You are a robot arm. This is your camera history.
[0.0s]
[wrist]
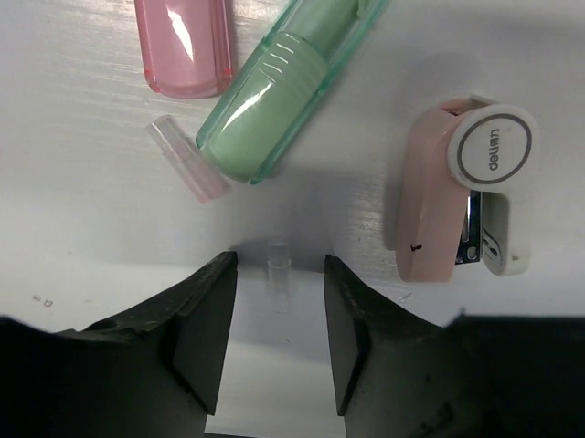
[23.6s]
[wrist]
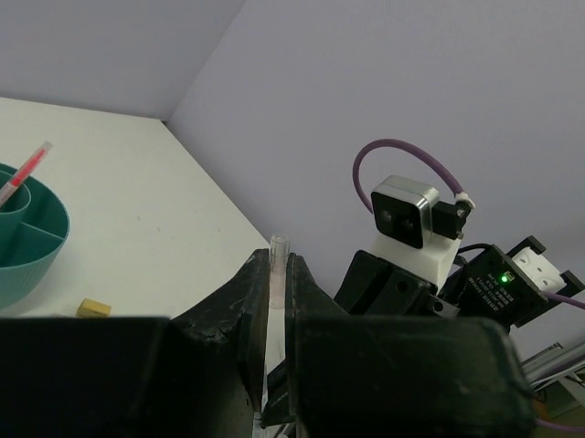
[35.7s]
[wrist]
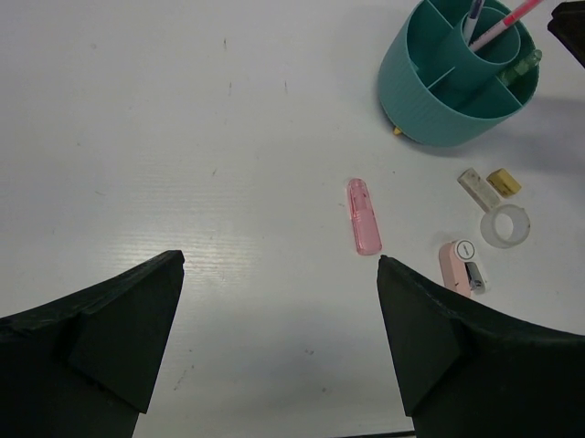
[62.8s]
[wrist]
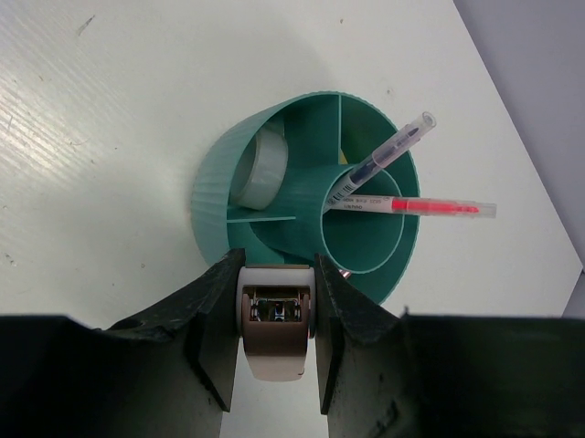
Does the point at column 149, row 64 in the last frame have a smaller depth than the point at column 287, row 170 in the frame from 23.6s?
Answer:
Yes.
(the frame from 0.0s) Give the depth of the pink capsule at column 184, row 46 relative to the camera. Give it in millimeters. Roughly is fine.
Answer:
105
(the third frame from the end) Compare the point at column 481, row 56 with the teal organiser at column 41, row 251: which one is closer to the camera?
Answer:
teal organiser at column 41, row 251
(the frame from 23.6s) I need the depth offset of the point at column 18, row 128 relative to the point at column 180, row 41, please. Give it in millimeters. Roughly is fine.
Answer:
-219
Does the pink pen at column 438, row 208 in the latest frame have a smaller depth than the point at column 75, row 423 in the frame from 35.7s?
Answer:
No.
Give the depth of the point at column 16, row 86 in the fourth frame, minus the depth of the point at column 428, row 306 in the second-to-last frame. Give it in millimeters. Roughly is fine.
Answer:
117
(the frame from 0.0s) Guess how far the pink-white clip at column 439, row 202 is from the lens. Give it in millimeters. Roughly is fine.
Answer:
114
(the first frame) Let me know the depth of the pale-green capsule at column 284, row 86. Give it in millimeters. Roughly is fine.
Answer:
110
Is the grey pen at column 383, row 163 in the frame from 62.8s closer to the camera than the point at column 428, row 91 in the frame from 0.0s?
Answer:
No.
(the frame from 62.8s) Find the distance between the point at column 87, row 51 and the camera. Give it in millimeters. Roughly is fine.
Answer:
226
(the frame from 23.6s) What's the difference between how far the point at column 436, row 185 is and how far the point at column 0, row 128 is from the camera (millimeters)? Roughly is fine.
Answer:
179
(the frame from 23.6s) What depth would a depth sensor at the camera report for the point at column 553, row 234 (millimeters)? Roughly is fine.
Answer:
656
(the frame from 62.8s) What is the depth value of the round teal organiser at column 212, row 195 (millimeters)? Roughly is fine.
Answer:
204
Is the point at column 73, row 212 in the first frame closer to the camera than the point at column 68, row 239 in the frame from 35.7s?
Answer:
Yes.
